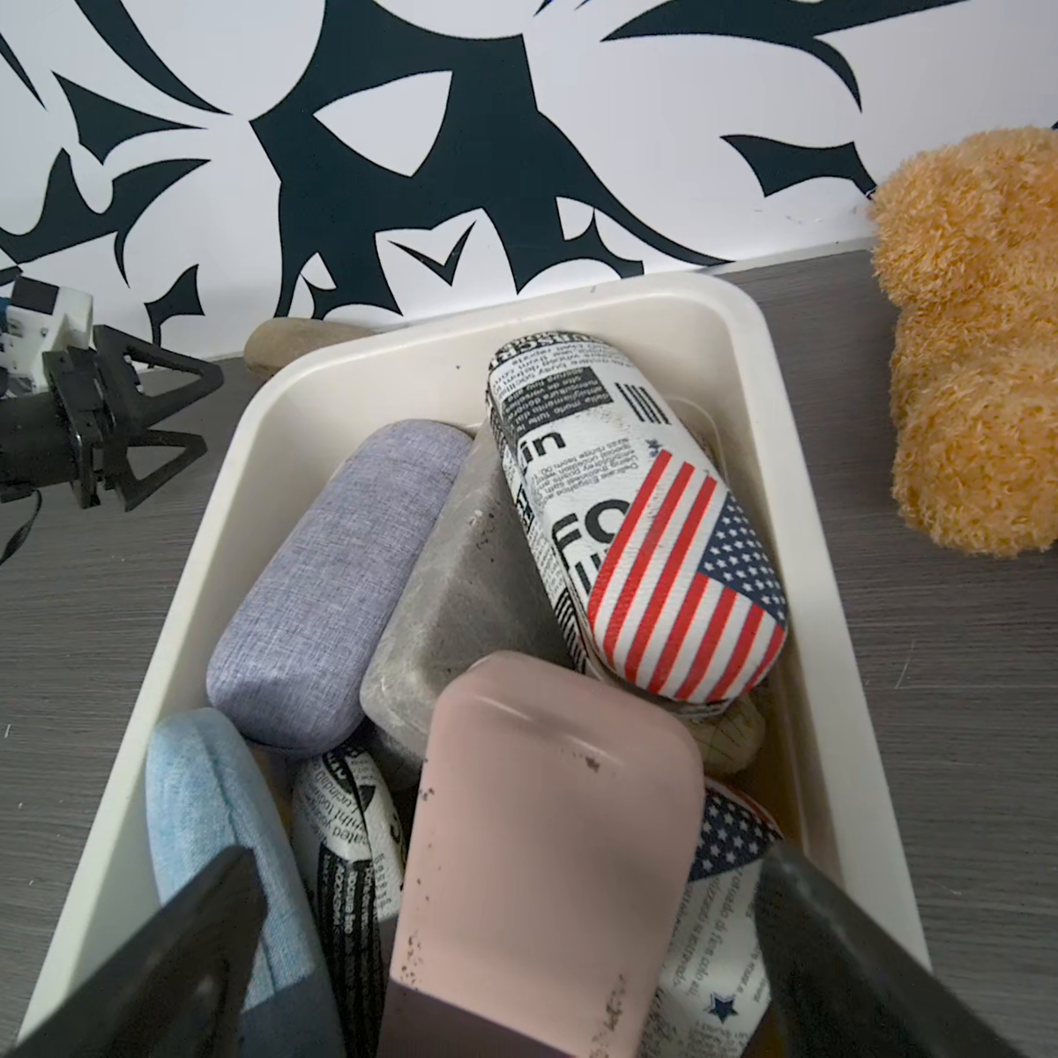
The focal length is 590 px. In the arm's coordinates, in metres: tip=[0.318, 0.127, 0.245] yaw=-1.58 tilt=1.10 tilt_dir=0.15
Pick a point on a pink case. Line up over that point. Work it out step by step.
Pink case: pixel (554, 761)
Where the gripper would land: (590, 904)
Error right in the picture ≈ -0.003 m
Error up in the picture ≈ 0.026 m
Picture right, in the arm's axes = (cos(yaw), sin(yaw)) = (cos(-1.58), sin(-1.58)) = (-0.009, -1.000)
Picture up, in the arm's axes = (-sin(yaw), cos(yaw)) = (1.000, -0.009)
Move = error right × picture right + error up × picture up = -0.003 × (-0.009, -1.000) + 0.026 × (1.000, -0.009) = (0.026, 0.003) m
Goal = tip + move = (0.318, 0.127) + (0.026, 0.003) = (0.344, 0.130) m
Distance to move = √(0.026² + 0.003²) = 0.026 m
Lined up already (within 0.02 m)? 0.026 ≥ 0.02, so no
